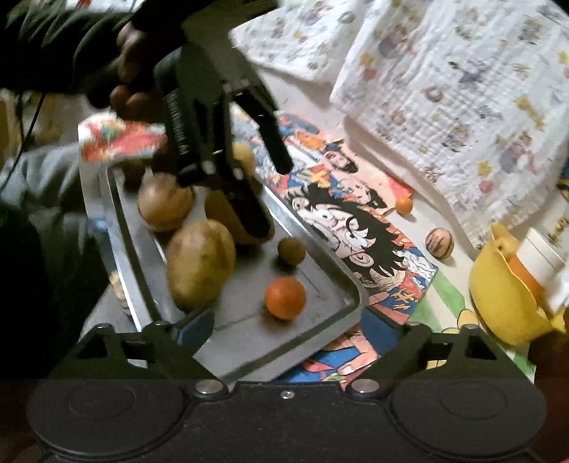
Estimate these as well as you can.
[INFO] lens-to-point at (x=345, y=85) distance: 17.8 in
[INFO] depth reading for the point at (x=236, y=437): 1.5 in
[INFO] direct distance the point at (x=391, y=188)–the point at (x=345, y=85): 9.1 in
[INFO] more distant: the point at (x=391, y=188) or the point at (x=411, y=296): the point at (x=391, y=188)
